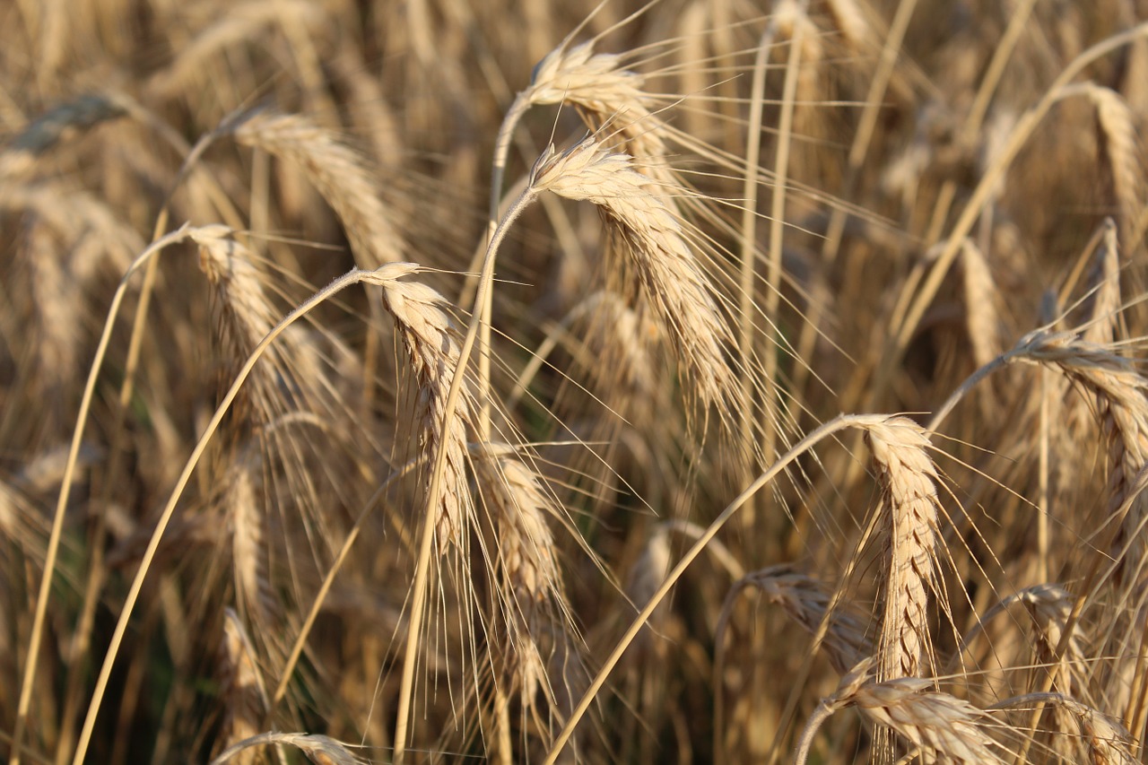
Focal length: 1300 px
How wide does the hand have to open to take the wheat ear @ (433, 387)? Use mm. 13mm
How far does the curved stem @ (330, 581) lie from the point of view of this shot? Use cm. 40.5cm
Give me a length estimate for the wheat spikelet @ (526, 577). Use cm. 9.2cm
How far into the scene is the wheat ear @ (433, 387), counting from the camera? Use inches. 14.1in
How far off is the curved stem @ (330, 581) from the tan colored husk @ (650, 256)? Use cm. 14.3cm
